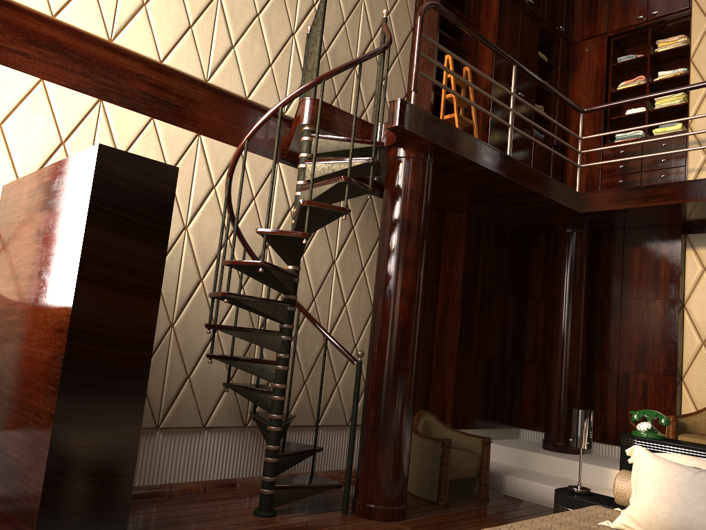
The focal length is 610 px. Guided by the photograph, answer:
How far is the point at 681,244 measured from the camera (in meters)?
4.95

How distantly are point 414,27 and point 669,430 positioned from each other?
147 inches

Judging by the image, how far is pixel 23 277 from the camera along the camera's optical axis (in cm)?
249

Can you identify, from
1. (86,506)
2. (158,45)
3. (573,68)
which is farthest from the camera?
(573,68)

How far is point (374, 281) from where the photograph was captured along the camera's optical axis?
476 cm

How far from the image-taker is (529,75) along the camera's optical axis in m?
4.53

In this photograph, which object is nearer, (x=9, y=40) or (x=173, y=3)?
(x=9, y=40)

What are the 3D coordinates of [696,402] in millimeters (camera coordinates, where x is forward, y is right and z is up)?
(4751, 2665, -1069)

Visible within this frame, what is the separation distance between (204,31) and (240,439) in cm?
258

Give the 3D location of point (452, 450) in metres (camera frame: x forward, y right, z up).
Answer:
(4.35, 0.71, -1.32)

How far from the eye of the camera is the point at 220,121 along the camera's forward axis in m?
3.97

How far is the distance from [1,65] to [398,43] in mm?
3044

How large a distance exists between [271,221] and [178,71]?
1.10 metres

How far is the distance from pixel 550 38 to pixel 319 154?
356 centimetres

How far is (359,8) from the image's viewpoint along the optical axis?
4748 millimetres

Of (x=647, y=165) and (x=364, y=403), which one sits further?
(x=647, y=165)

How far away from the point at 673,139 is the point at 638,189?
1.03m

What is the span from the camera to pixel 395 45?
16.5 feet

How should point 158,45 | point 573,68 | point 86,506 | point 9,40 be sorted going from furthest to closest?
point 573,68 → point 158,45 → point 9,40 → point 86,506

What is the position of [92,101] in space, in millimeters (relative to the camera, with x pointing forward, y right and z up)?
(3307, -1408, 882)

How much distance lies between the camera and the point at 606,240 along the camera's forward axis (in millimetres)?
5388

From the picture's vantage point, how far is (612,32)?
5.86 meters

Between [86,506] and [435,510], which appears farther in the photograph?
[435,510]
